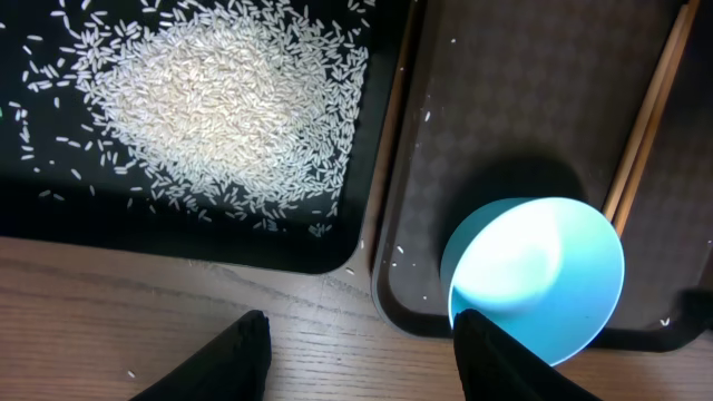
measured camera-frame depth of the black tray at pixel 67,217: 210 mm
